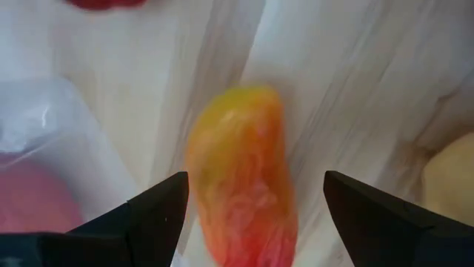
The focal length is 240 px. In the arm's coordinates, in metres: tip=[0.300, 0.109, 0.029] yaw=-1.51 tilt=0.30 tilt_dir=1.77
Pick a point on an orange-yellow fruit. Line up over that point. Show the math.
Orange-yellow fruit: at (241, 178)
Spot straight below the gripper: (263, 170)
Gap right in the image ~ -0.010 m
Gap up in the image ~ -0.003 m
Image right, in the arm's axes = (cos(yaw), sin(yaw)) = (cos(-1.51), sin(-1.51)) = (0.061, -0.998)
Image up, in the arm's axes = (-sin(yaw), cos(yaw)) = (0.998, 0.061)
Move = gap right * image right + gap up * image up = -0.010 * (0.061, -0.998) + (-0.003) * (0.998, 0.061) = (-0.004, 0.010) m
Target = tip + move = (0.300, 0.109) + (-0.004, 0.010) = (0.296, 0.119) m
Distance to move = sqrt((-0.004)**2 + 0.010**2) = 0.011 m
Lined up already (within 0.02 m)? 0.011 < 0.02, so yes
